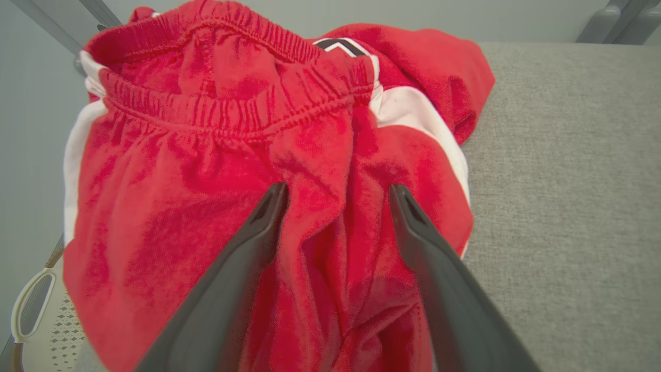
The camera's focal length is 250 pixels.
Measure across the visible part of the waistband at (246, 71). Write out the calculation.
Actual span ≈ 14.6 cm
Edges: (90, 40), (369, 96)
Apparent span = √((369 - 90)² + (96 - 40)²) = 285 px
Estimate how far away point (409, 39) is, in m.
0.14
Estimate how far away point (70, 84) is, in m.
0.50
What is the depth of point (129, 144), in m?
0.12
